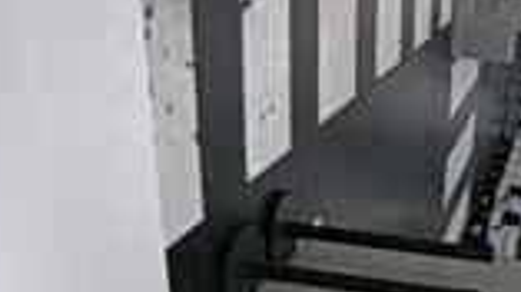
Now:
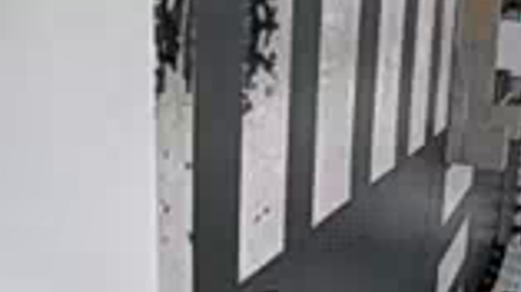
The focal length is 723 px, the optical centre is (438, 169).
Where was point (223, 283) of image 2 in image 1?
[232, 180]
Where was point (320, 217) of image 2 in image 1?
[326, 113]
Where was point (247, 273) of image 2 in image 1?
[255, 170]
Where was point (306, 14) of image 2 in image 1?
out of view
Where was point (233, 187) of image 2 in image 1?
[237, 86]
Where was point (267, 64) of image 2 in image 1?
out of view
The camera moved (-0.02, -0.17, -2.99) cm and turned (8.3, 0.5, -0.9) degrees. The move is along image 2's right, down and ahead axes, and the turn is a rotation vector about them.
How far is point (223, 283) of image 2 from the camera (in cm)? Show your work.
In image 1: (232, 180)
Lens distortion: small
Without the rotation = (232, 180) rotated by (-8.3, -0.5, 0.9) degrees = (222, 283)
Parallax in x = 222 − 223 = -1 px, too small to triangulate
Depth by eye ≈ 249.8 cm
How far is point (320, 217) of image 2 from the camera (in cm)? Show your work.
In image 1: (326, 113)
Lens distortion: small
Without the rotation = (326, 113) rotated by (-8.3, -0.5, 0.9) degrees = (320, 216)
Parallax in y = 216 − 217 = -1 px, too small to triangulate
Depth by eye ≈ 341.8 cm
